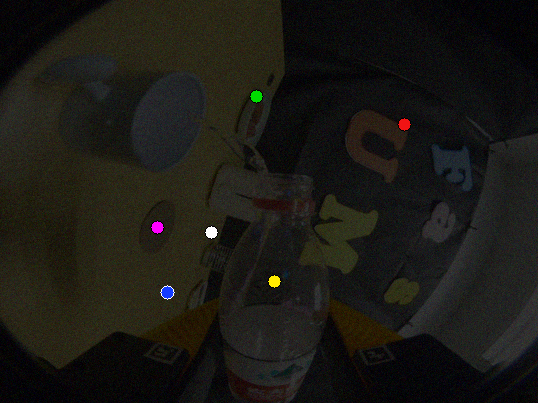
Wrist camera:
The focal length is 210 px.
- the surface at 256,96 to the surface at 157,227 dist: 0.448m
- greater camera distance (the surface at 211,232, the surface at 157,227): the surface at 211,232
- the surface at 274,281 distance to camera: 0.091m
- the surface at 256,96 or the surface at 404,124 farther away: the surface at 404,124
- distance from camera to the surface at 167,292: 0.434m
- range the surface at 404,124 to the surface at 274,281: 1.052m
